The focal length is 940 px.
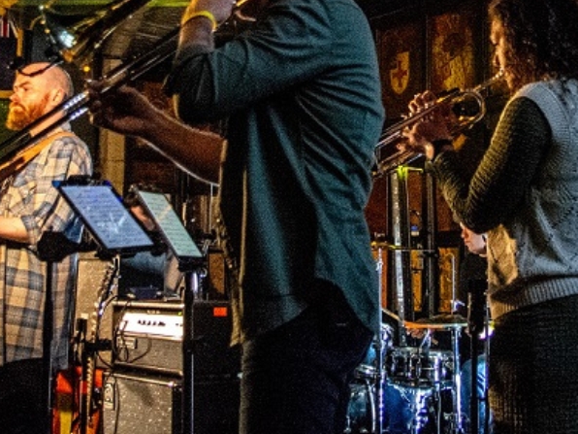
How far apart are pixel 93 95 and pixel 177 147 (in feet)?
0.78

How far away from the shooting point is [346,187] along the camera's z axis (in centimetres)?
192

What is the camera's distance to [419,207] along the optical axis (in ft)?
27.8

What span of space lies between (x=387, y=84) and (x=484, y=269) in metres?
2.82

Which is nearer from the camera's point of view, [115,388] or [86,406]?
[115,388]

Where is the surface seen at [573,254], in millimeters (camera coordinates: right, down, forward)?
(689, 92, 2248)

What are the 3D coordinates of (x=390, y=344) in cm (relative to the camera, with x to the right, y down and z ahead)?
(69, 86, 643)

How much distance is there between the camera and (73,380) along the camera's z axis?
603 cm

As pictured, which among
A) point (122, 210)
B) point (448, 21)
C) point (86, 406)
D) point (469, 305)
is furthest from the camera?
point (448, 21)

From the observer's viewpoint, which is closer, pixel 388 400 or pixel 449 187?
pixel 449 187

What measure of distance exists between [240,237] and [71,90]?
1.95 metres

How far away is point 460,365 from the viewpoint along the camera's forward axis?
586 centimetres

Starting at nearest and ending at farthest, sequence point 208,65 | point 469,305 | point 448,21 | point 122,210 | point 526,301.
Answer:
point 208,65 → point 526,301 → point 122,210 → point 469,305 → point 448,21

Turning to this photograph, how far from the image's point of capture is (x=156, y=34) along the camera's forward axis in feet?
30.9

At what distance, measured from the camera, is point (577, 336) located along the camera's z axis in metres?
2.21

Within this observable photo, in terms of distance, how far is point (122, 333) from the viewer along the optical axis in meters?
4.83

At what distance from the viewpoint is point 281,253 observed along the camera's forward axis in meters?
1.86

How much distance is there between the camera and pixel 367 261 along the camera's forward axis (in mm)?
1910

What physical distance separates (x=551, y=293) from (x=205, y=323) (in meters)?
2.46

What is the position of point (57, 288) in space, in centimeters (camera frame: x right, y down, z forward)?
(-94, 29, 394)

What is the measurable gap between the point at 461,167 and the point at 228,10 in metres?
0.83

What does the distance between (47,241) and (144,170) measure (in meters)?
7.87
